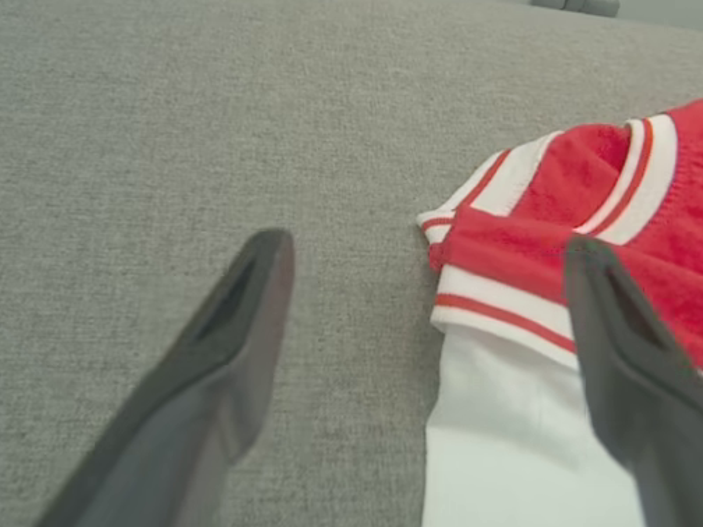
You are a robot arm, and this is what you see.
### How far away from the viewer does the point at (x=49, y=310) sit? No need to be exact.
approx. 199 millimeters

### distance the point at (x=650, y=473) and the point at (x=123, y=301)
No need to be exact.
approx. 164 millimeters

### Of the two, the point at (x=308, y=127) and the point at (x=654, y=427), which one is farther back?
the point at (x=308, y=127)

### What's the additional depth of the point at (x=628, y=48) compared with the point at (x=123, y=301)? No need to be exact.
approx. 170 millimeters

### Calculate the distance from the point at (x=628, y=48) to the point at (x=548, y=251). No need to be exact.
approx. 237 millimeters

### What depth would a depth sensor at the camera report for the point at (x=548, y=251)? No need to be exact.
approx. 196 millimeters

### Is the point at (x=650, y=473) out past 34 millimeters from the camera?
yes

